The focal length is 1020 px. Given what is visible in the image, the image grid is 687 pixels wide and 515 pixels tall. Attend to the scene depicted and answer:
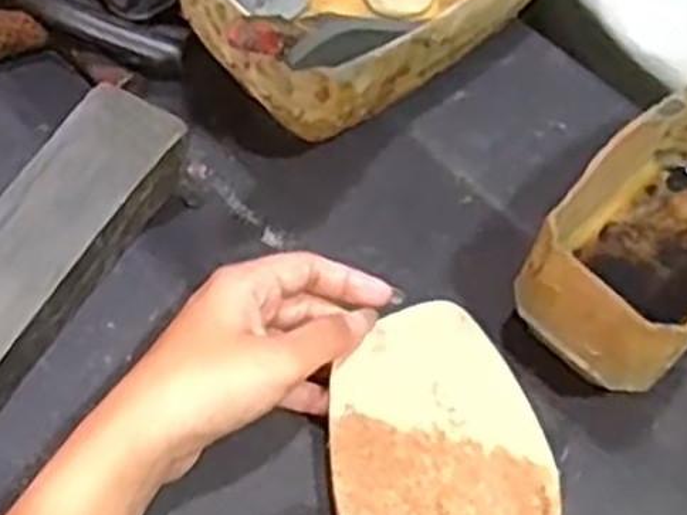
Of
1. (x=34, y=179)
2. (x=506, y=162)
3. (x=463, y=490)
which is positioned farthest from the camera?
(x=506, y=162)

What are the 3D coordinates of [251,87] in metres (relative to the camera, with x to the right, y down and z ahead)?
(-0.044, -0.081, 0.481)

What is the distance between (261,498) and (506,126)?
22.0 cm

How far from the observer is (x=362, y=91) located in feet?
1.52

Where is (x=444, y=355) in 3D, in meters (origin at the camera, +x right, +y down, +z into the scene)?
(0.041, 0.040, 0.428)

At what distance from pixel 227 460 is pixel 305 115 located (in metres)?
0.16

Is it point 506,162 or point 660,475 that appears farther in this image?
point 506,162

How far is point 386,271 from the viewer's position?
51.3 centimetres

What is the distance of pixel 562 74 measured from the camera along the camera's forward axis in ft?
1.75

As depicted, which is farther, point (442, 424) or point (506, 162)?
point (506, 162)

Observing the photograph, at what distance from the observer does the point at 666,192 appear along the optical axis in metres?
0.49

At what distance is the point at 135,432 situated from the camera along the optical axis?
0.36 meters

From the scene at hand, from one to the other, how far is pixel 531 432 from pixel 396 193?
0.15 metres

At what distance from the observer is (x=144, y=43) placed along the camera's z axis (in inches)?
20.94

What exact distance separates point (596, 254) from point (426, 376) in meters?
0.11

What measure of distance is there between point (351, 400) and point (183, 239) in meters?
0.13

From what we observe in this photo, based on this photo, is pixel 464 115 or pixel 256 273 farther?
pixel 464 115

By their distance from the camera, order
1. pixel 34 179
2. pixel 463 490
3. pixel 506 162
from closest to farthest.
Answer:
1. pixel 463 490
2. pixel 34 179
3. pixel 506 162

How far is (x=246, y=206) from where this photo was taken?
529 mm

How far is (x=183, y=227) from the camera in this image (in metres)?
0.50

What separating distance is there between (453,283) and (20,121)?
0.23m

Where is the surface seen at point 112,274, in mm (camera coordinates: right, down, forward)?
(-104, 8, 454)

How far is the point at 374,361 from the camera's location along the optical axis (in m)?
0.42
